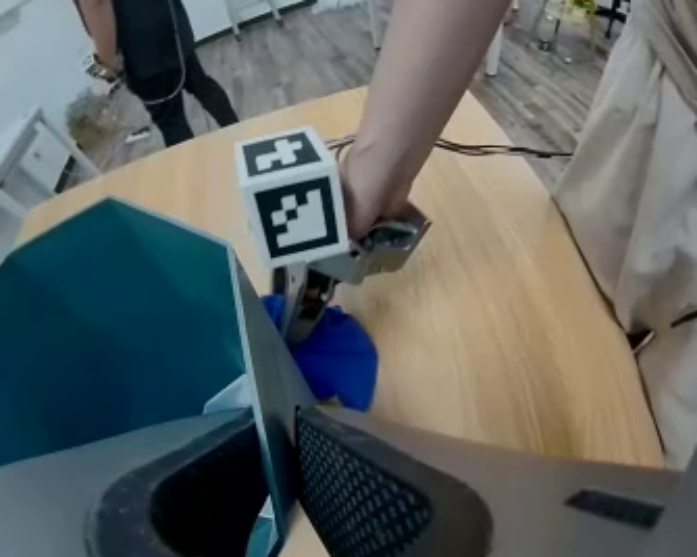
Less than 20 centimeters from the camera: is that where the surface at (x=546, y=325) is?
Nope
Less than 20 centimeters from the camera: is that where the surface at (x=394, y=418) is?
Nope
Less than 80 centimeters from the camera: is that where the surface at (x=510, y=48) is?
Nope
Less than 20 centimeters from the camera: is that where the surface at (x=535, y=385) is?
Nope
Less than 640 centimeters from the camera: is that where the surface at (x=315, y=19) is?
Yep
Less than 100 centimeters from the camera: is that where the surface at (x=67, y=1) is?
Nope
